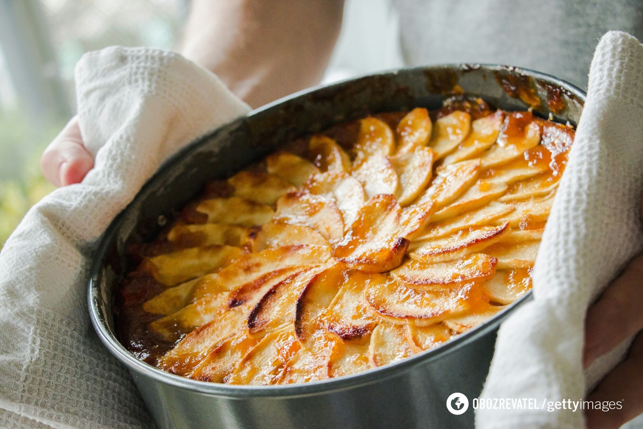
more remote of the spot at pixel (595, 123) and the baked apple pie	the baked apple pie
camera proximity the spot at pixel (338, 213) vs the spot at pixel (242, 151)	the spot at pixel (338, 213)
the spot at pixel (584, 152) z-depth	32.9 centimetres
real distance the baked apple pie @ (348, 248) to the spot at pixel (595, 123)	12.6 centimetres
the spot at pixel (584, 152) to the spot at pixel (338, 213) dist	14.0 centimetres
